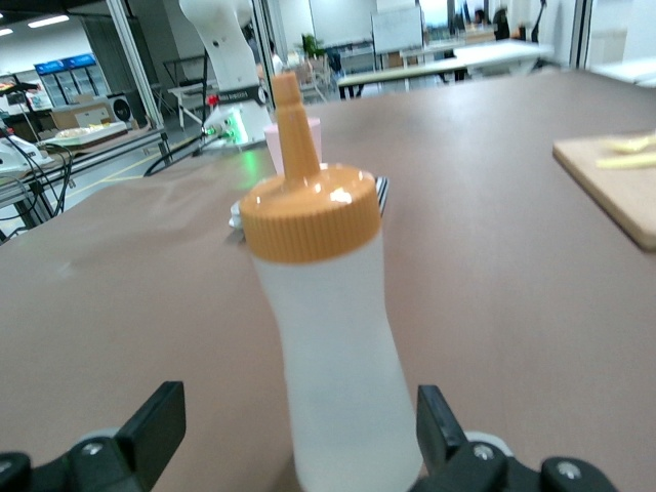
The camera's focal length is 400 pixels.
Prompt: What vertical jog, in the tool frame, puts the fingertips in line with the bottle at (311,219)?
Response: Should be 7.3 cm up.

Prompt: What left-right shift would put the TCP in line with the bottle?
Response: That's 0.4 cm right.

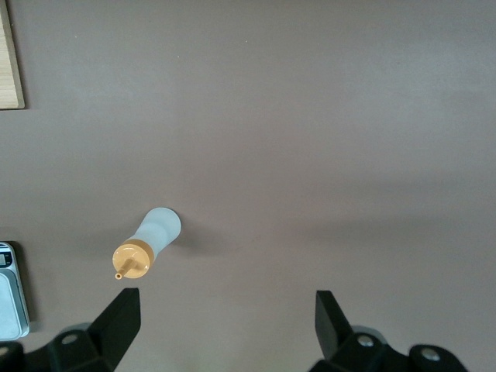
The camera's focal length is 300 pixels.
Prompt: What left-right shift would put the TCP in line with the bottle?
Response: That's 14.7 cm left.

